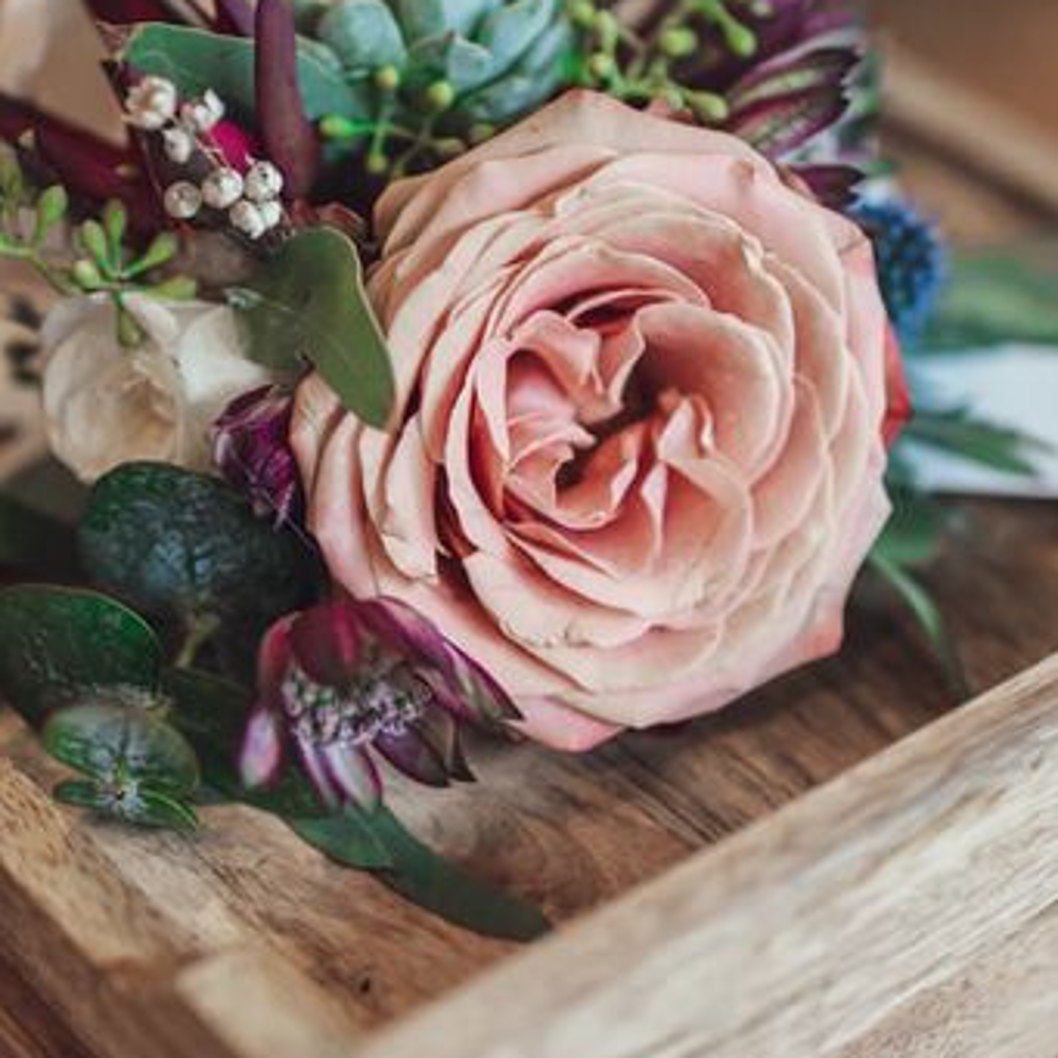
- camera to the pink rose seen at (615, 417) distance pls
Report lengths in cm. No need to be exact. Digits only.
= 40
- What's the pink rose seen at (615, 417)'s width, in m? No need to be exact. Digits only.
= 0.06
